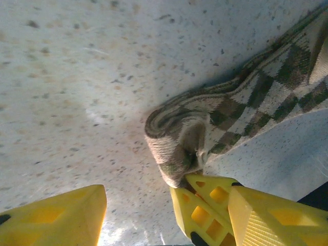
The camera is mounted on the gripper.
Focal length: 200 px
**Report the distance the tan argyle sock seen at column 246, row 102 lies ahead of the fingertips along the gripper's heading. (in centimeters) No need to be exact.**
approx. 6 cm

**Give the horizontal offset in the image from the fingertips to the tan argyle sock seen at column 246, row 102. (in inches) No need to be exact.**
right 2 in

